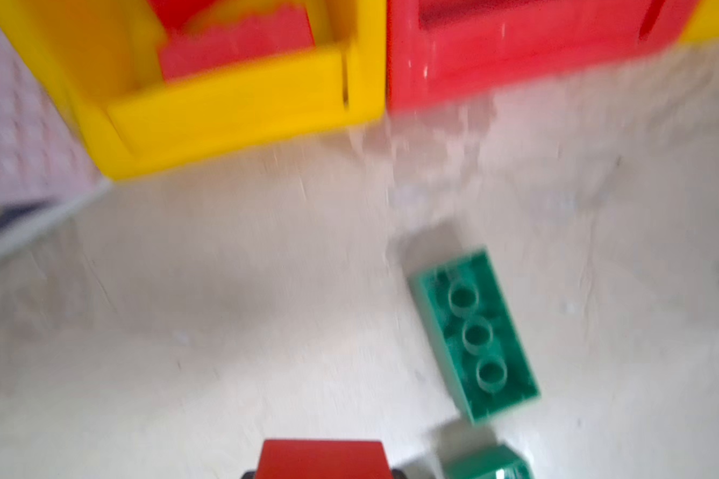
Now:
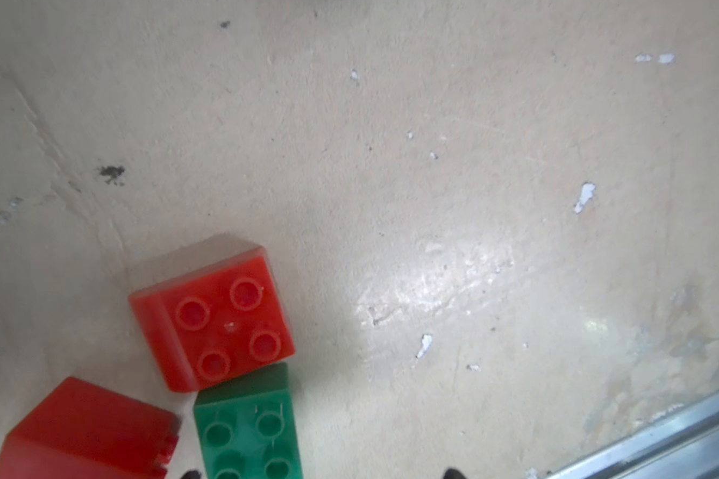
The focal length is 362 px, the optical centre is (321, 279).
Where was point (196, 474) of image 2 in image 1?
on the gripper
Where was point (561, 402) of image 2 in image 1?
out of view
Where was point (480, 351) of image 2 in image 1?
out of view
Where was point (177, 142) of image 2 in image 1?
out of view
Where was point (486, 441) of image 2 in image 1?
out of view
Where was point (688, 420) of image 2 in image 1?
out of view
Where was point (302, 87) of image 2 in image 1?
out of view
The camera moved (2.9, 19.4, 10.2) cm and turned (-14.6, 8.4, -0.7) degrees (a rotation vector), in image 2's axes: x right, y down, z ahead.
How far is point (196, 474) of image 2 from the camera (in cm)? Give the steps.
In image 1: it moves with the camera, so can't triangulate
Estimated depth ~ 9.0 cm
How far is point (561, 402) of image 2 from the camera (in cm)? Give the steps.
In image 1: out of view, so can't triangulate
Estimated depth ~ 15.7 cm
